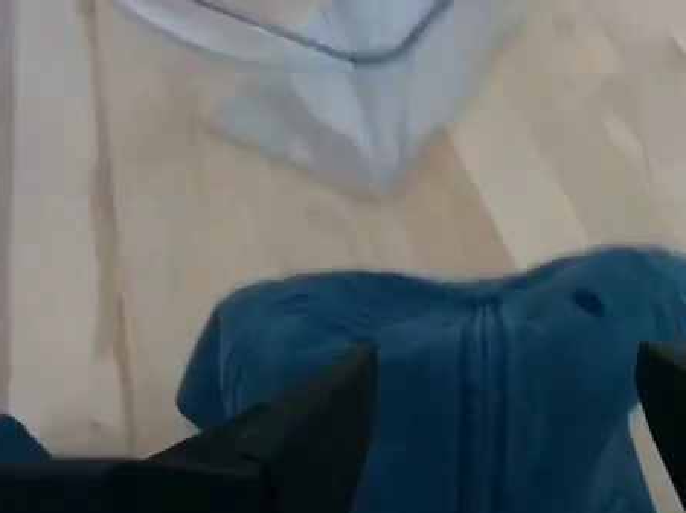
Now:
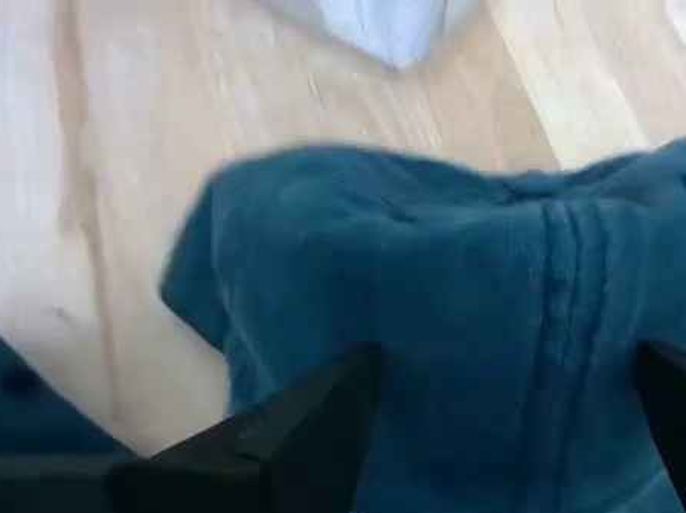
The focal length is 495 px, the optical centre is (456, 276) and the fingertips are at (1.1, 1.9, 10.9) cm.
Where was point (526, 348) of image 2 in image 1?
[452, 443]
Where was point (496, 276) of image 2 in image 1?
[425, 388]
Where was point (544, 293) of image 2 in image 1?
[462, 400]
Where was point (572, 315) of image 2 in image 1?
[485, 415]
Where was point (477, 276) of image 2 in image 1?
[412, 388]
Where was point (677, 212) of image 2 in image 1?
[566, 327]
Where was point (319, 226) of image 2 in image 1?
[299, 352]
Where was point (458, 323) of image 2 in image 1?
[403, 423]
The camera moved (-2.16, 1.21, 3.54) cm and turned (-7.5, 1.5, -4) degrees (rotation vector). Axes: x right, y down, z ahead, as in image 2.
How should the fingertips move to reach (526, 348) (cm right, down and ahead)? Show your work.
In image 1: (452, 443)
Lens distortion: small
With the camera's turn undone = (452, 443) rotated by (7.5, -1.5, 4) degrees = (430, 373)
Shift in x = 430 − 526 = -96 px
Pixels from centre = 430 − 456 = -26 px
Depth = (focal length × move right − pixels from centre × move ahead) ÷ shift = (495 × (-2.16) − (-26) × 3.54) ÷ (-96) = (-1069.2 − (-92.04)) ÷ (-96) = -977.16 ÷ (-96) = 10.2 cm
Right of the camera = (x − centre x) × depth ÷ focal length = (526 − 456) × 10.2 ÷ 495 = 1.4 cm
Down from the camera = (y − centre y) × depth ÷ focal length = (348 − 276) × 10.2 ÷ 495 = 1.5 cm
From the fingertips = (right, down, depth) − fingertips = (1.4, 1.5, 10.2) − (1.1, 1.9, 10.9) = (0.3, -0.4, -0.7) cm
Between the fingers? yes
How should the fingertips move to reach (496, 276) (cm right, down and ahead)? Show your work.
In image 1: (425, 388)
Lens distortion: small
With the camera's turn undone = (425, 388) rotated by (7.5, -1.5, 4) degrees = (407, 319)
Shift in x = 407 − 496 = -89 px
Pixels from centre = 407 − 456 = -49 px
Depth = (focal length × move right − pixels from centre × move ahead) ÷ shift = (495 × (-2.16) − (-49) × 3.54) ÷ (-89) = (-1069.2 − (-173.46)) ÷ (-89) = -895.74 ÷ (-89) = 10.1 cm
Right of the camera = (x − centre x) × depth ÷ focal length = (496 − 456) × 10.1 ÷ 495 = 0.8 cm
Down from the camera = (y − centre y) × depth ÷ focal length = (276 − 276) × 10.1 ÷ 495 = 0.0 cm
From the fingertips = (right, down, depth) − fingertips = (0.8, 0.0, 10.1) − (1.1, 1.9, 10.9) = (-0.3, -1.9, -0.8) cm
Between the fingers? no
